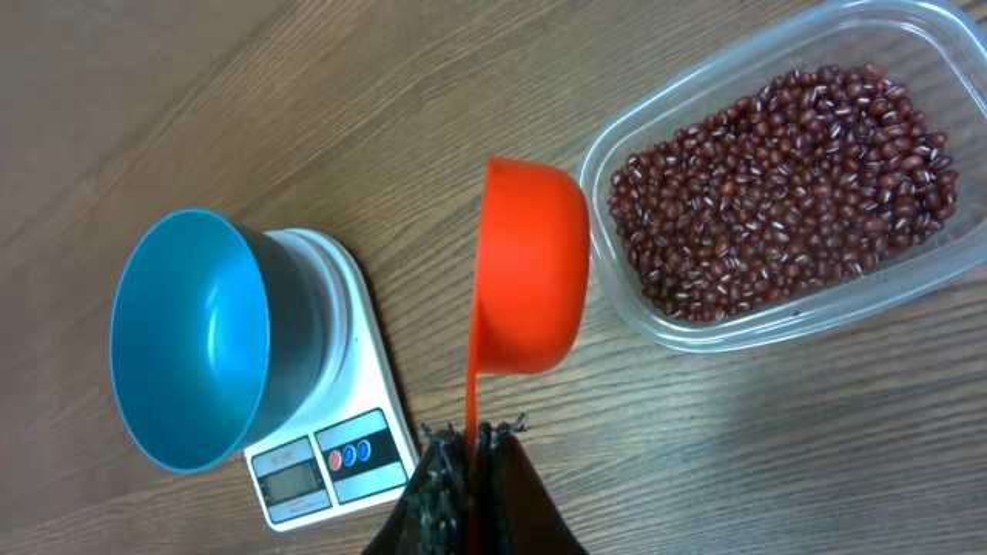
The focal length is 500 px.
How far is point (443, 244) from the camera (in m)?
0.35
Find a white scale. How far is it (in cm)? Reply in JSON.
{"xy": [330, 467], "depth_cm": 36.1}
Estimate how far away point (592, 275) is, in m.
0.30
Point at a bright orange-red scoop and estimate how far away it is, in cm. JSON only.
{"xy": [532, 253], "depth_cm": 9.9}
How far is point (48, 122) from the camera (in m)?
0.50
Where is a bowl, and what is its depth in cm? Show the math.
Location: (919, 37)
Endpoints: (751, 39), (845, 323)
Size in the image = sqrt((845 - 751)^2 + (323 - 39)^2) = 299 px
Real size ≈ 12.1 cm
Depth = focal length * real size / size in the image = 500 * 12.1 / 299 = 20.2 cm
